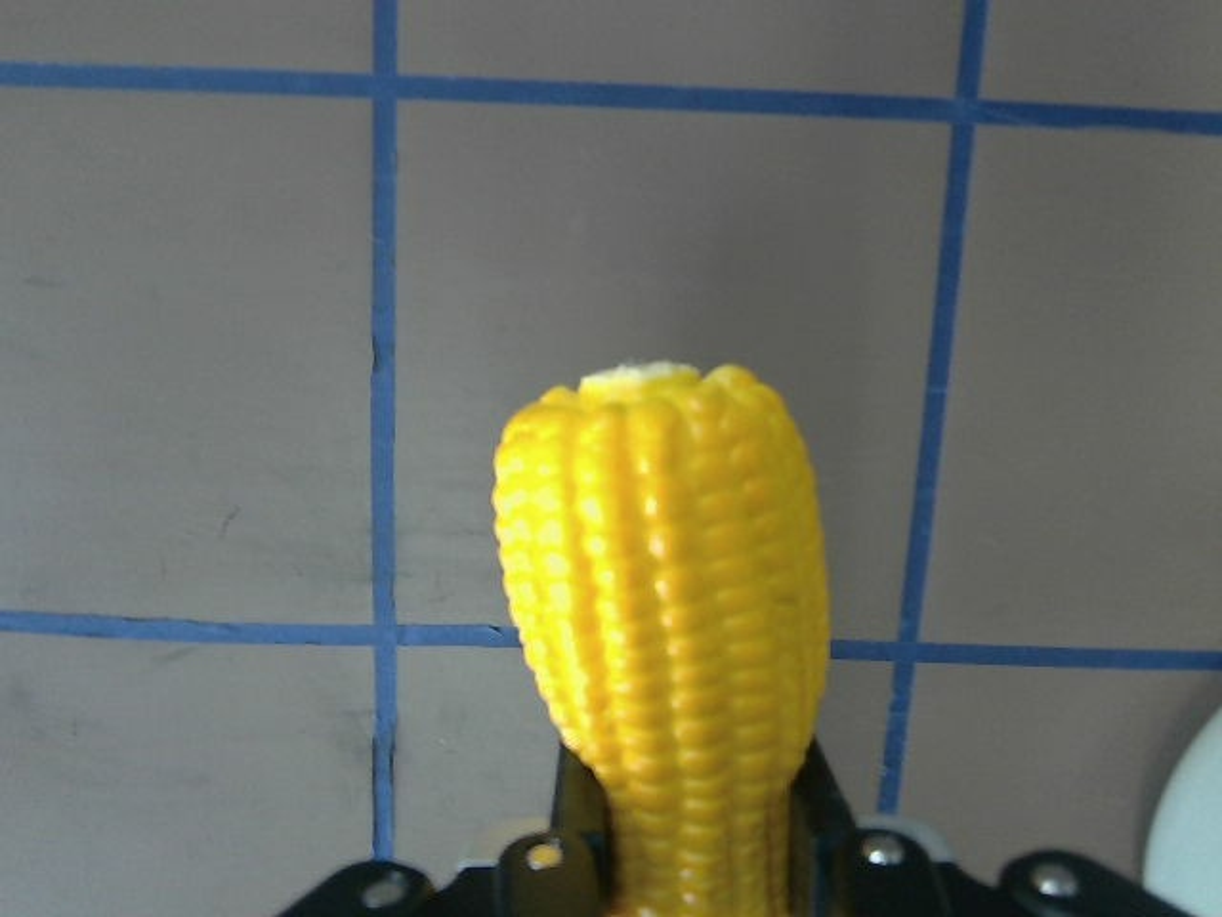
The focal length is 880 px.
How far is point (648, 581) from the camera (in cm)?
12.5
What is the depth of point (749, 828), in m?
0.133
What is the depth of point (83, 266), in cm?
37.2
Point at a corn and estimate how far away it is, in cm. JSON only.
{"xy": [659, 535], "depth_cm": 12.3}
